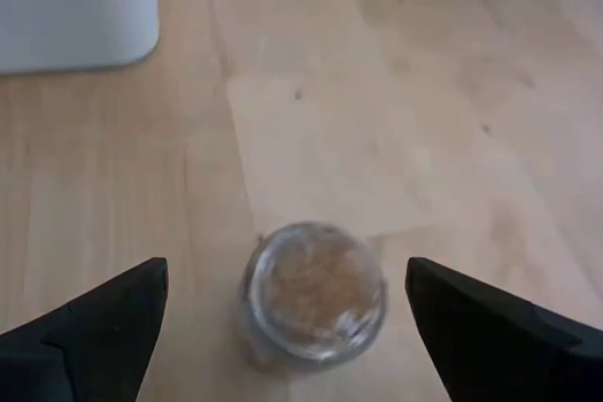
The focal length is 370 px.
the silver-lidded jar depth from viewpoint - 4 inches.
